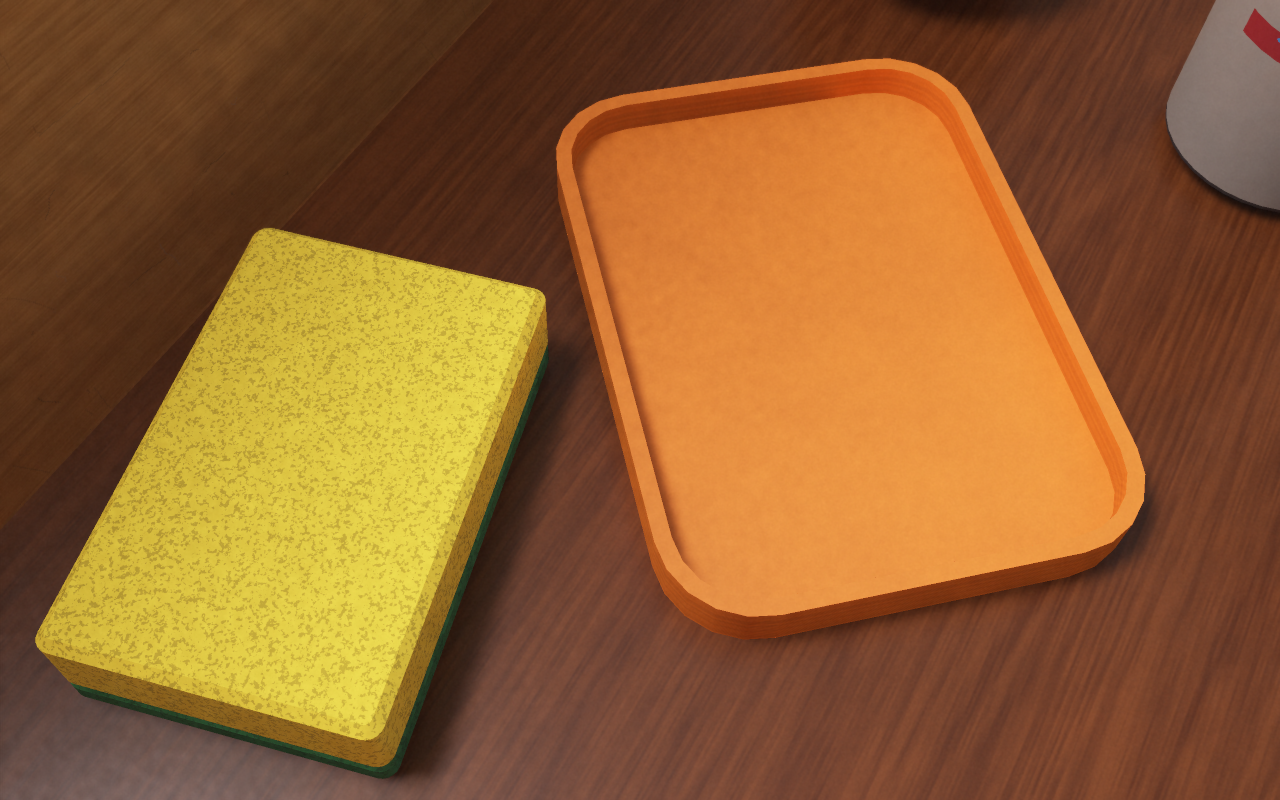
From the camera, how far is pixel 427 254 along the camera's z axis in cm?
31.9

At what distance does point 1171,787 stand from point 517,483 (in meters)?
0.141

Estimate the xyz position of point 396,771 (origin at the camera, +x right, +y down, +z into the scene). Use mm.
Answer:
(-45, 69, 251)

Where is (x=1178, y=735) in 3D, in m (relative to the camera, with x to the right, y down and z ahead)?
(0.104, 0.065, 0.260)

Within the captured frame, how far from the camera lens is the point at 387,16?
1.504ft

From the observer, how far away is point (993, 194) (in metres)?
0.320

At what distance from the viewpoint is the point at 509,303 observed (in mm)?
280

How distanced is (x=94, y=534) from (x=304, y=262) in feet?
0.233

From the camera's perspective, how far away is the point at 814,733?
259 millimetres

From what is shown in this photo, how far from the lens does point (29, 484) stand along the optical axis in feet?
1.303

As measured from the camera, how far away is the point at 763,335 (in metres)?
0.305

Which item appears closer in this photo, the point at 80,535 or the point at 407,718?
the point at 407,718

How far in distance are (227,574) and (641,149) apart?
0.149 metres

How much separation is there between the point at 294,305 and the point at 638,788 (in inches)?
4.70

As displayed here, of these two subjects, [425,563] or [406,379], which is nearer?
[425,563]

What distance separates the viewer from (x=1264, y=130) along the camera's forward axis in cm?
31.1

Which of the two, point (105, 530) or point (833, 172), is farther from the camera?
point (833, 172)

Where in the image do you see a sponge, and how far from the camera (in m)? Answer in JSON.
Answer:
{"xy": [307, 503], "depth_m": 0.254}
